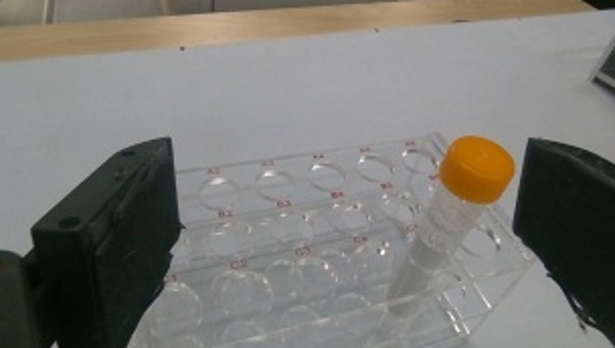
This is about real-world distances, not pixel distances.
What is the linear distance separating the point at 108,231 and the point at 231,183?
0.117 meters

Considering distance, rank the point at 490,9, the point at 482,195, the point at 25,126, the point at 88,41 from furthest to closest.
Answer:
the point at 490,9 > the point at 88,41 > the point at 25,126 > the point at 482,195

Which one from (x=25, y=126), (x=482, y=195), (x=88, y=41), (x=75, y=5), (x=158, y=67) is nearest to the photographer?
(x=482, y=195)

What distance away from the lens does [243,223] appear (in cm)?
17.2

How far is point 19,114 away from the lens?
0.300 m

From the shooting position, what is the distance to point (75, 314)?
6.7 cm

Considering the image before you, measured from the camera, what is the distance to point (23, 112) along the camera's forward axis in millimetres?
301

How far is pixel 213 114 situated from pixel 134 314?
10.33 inches

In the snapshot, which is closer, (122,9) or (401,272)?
(401,272)

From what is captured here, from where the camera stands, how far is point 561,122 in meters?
0.374

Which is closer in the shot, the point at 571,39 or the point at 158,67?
the point at 158,67

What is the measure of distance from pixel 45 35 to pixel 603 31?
614 millimetres

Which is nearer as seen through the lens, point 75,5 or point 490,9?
point 490,9

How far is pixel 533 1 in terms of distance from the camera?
621mm

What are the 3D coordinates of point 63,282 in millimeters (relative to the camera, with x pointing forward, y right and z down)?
(65, -36, 16)

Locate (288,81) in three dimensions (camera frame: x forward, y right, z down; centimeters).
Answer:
(36.9, -1.6, -7.8)

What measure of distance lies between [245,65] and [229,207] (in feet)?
0.750

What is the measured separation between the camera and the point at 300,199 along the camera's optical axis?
185mm

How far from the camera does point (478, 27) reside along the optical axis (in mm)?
488

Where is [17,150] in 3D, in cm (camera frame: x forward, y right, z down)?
(27.6, -18.6, -1.5)

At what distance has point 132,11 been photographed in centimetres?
181.2

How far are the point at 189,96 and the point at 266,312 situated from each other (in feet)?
0.757

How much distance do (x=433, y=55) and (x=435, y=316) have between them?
28.3 cm
